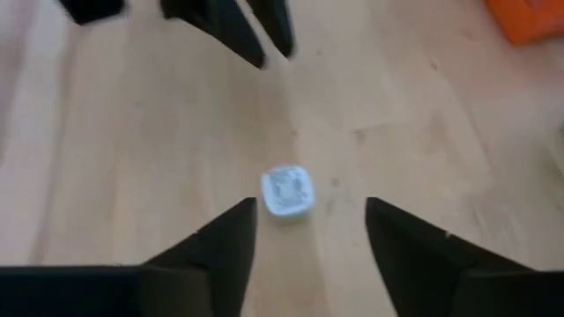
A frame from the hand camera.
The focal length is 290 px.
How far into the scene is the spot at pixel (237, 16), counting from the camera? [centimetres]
14.9
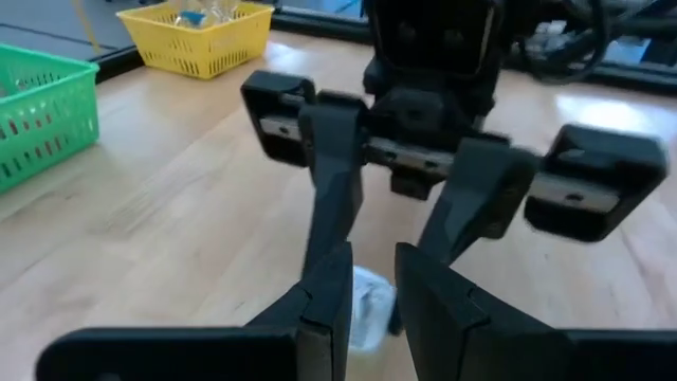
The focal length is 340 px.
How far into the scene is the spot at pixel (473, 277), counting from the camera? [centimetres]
19.6
